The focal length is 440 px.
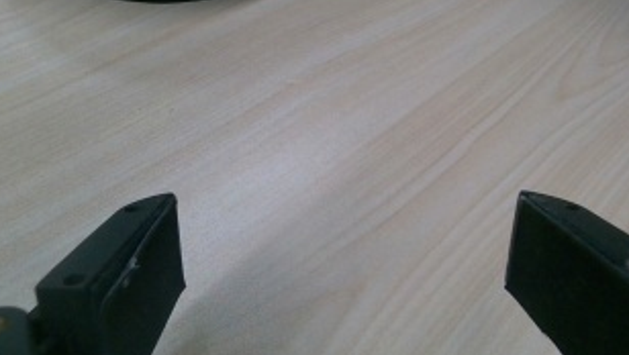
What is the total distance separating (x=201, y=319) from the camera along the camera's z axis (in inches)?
5.08

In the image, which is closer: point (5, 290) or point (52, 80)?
point (5, 290)

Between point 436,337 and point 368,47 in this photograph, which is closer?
point 436,337

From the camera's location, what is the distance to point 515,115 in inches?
7.78

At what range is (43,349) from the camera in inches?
2.38

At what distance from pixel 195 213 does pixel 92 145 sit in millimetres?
42

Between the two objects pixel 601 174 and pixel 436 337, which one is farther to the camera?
pixel 601 174

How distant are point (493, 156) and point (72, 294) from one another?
0.165 metres

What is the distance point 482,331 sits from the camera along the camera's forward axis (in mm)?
146

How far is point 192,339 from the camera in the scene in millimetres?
126

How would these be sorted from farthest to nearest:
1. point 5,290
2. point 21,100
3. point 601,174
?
point 601,174 > point 21,100 > point 5,290

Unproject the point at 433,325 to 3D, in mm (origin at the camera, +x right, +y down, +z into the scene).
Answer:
(39, 48, 143)

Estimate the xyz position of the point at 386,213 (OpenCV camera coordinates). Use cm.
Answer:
(2.6, 1.3, 16.0)

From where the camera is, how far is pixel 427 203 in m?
0.166

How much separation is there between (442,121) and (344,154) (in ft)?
0.157

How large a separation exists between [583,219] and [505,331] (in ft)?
0.253

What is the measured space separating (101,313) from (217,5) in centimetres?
15.7

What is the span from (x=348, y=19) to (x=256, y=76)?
56mm

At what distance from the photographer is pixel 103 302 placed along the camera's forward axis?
64 millimetres

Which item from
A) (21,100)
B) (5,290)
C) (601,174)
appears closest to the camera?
(5,290)

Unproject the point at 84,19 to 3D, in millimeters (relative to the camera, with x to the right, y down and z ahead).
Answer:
(-89, -61, 171)

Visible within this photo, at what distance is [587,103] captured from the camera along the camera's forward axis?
21.2 cm

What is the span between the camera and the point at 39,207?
0.442 ft
